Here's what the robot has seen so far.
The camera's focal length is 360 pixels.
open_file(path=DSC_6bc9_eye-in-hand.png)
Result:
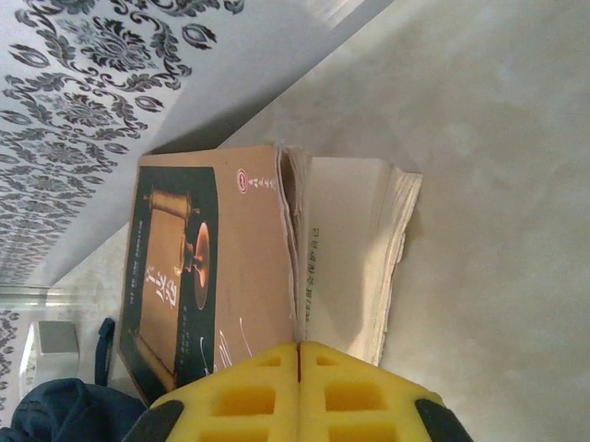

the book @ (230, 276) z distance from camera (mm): 134
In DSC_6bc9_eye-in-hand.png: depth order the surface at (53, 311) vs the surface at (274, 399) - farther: surface at (53, 311)
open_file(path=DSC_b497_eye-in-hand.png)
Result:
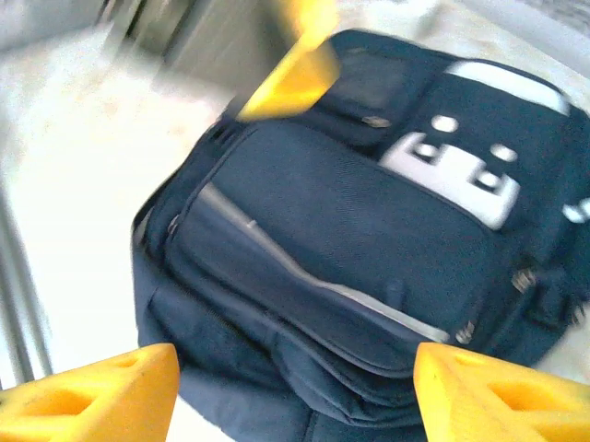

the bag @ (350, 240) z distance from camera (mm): 282
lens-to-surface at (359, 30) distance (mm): 449
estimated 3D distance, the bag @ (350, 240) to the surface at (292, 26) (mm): 180
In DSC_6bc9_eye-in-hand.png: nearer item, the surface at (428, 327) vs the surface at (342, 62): surface at (428, 327)
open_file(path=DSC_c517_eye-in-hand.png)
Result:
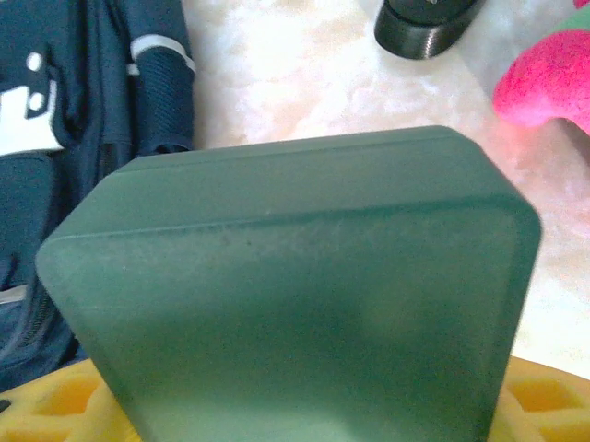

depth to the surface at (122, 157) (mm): 260
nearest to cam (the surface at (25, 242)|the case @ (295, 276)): case @ (295, 276)
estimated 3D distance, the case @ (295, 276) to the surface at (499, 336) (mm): 31
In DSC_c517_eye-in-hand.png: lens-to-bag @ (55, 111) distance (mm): 265
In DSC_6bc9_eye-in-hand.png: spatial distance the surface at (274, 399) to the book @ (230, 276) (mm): 72
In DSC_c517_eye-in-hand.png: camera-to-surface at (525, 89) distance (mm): 193
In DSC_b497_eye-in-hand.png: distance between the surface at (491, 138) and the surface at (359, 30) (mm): 220
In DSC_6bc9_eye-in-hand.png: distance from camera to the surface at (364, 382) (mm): 71
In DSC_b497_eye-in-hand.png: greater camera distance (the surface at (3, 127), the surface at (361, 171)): surface at (3, 127)
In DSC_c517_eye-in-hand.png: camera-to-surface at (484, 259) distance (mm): 47
